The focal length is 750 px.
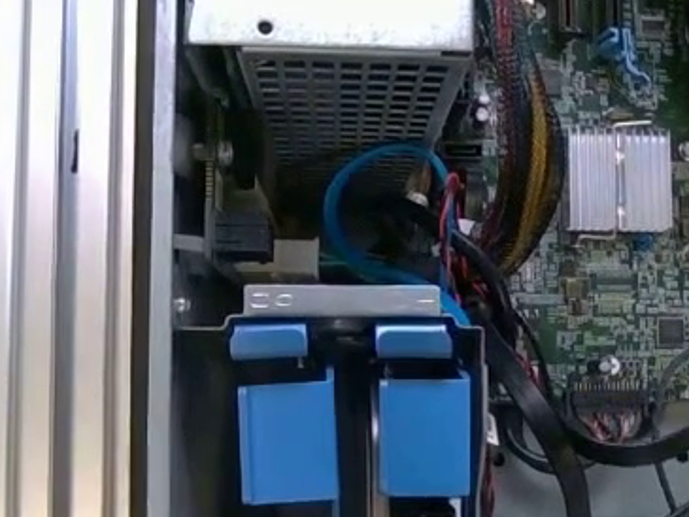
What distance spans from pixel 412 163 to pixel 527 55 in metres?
0.050

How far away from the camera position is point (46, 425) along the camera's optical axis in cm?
31.4

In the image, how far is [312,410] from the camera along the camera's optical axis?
16.3cm

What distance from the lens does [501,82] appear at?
239 mm

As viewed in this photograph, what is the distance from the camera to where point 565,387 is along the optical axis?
0.976ft

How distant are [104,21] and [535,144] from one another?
0.207m

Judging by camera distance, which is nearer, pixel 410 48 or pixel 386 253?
pixel 410 48

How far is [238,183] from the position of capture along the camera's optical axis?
0.660 ft

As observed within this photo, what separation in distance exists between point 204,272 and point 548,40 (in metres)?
0.205

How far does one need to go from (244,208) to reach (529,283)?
0.482ft

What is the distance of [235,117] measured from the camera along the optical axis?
0.198m

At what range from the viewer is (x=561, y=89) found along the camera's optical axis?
1.038ft

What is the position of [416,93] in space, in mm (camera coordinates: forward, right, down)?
(189, 18, -40)

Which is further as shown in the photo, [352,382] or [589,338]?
[589,338]

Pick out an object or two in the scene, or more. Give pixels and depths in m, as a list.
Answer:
- disk [425, 438]: 0.163 m

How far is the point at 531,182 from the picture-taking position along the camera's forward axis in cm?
23.4

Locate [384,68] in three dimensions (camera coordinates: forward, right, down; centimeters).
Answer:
(17.6, 0.9, -4.3)

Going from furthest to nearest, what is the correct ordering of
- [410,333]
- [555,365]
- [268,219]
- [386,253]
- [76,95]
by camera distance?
1. [76,95]
2. [555,365]
3. [386,253]
4. [268,219]
5. [410,333]
